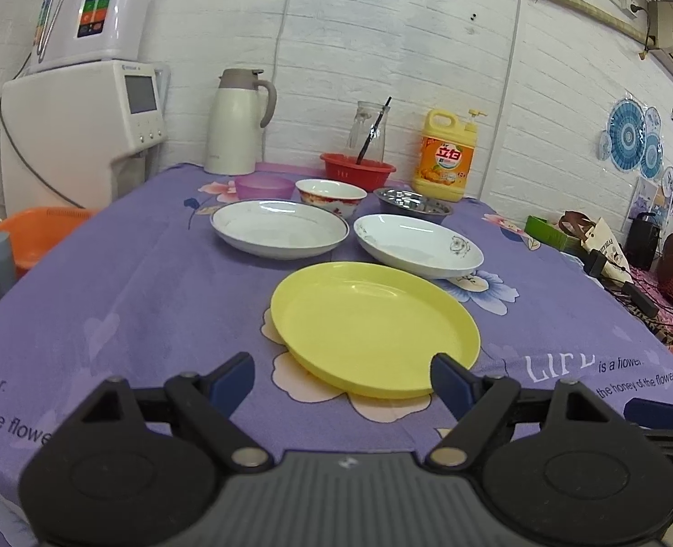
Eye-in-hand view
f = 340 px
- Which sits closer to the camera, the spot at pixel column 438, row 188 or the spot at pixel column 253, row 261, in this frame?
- The spot at pixel column 253, row 261.
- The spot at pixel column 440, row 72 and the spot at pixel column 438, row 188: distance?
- 34.8 centimeters.
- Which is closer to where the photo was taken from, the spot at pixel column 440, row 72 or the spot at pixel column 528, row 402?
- The spot at pixel column 528, row 402.
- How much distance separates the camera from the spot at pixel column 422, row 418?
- 21.0 centimeters.
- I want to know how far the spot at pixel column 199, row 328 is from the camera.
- 25.9 centimeters.
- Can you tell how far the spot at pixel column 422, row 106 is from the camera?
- 85.4 centimeters.
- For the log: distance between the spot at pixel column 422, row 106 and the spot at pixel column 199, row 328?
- 86.2 centimeters.
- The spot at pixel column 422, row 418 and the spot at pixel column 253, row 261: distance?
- 24.8 centimeters.
